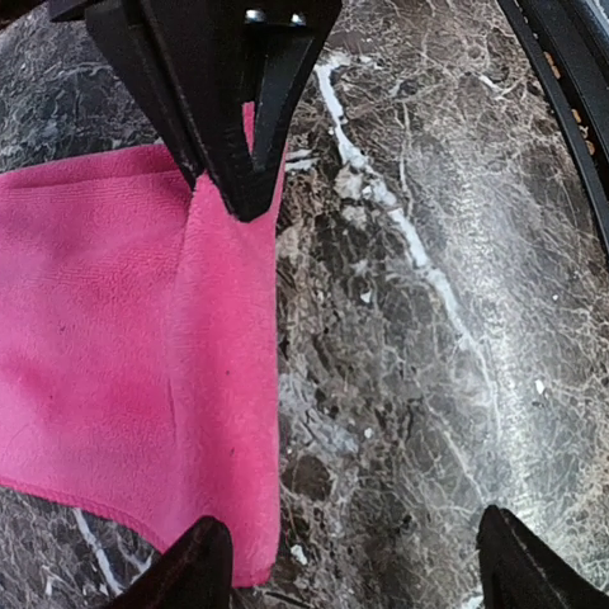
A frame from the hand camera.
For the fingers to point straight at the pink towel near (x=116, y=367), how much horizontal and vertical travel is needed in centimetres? 8.6 cm left, 0.9 cm up
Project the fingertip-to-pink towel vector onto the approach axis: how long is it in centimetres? about 5.7 cm
